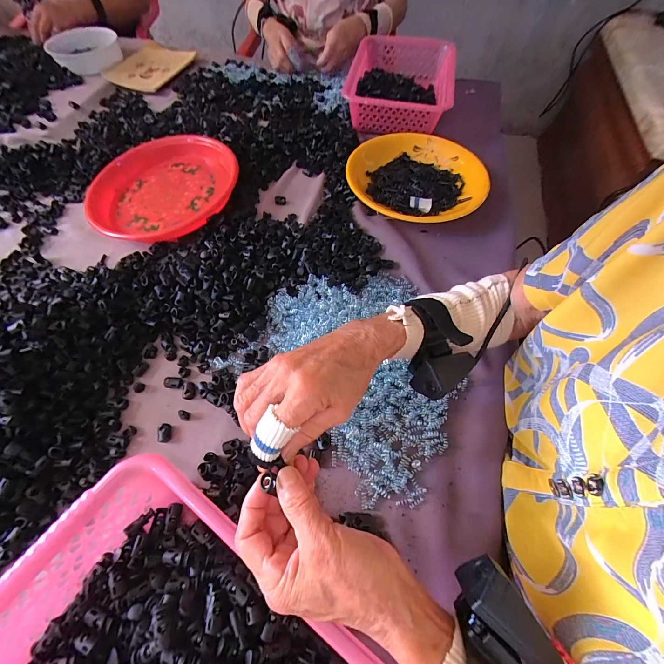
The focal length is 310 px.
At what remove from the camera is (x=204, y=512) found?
258 mm

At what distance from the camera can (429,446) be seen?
1.157ft

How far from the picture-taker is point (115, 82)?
2.437ft

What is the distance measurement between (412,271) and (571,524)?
34.8cm

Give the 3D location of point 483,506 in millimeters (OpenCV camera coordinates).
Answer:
(153, 176, 312)

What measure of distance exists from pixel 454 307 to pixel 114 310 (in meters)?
0.413

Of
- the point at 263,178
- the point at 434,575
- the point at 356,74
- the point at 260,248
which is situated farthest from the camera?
the point at 356,74

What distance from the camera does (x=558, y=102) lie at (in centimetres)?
140.5

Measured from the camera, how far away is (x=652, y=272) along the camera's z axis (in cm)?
19.9

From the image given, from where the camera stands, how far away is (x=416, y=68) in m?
0.768

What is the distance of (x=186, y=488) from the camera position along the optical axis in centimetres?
26.7

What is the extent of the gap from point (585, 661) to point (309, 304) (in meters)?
0.390

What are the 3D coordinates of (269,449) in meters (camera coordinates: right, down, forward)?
(-0.043, 0.080, 0.212)

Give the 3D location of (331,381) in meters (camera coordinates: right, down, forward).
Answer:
(0.000, 0.034, 0.214)

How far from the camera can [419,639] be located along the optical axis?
18.5 cm

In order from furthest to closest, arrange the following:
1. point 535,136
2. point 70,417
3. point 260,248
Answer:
point 535,136
point 260,248
point 70,417

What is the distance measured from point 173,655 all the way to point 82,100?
1.005 metres

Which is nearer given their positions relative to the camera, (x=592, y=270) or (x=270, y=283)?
(x=592, y=270)

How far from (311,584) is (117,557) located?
0.214m

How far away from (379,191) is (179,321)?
40.0 centimetres

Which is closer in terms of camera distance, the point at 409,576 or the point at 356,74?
the point at 409,576

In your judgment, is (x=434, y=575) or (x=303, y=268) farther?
(x=303, y=268)

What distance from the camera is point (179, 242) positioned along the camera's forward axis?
0.489m
